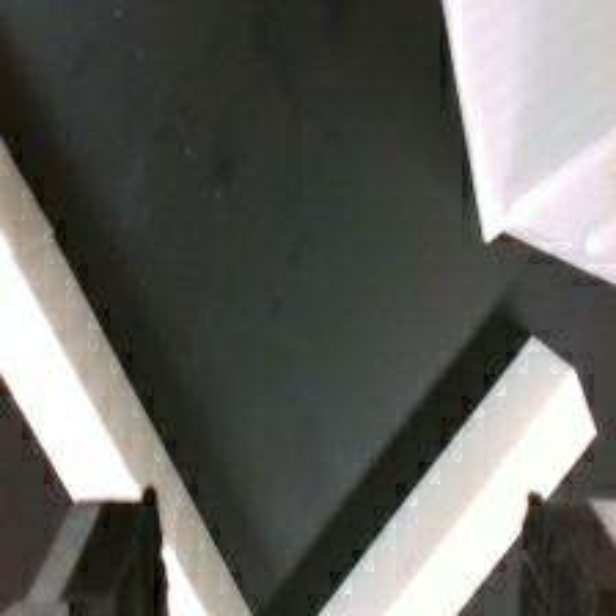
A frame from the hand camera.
3D distance between the spot at pixel (42, 471) and the spot at pixel (587, 424): 0.229 m
camera depth of the spot at pixel (108, 100): 0.173 m
measured depth of the spot at pixel (42, 471): 0.187 m
the spot at pixel (587, 424) depth: 0.179 m
the spot at pixel (314, 163) to the spot at pixel (554, 122) straight line: 0.105 m
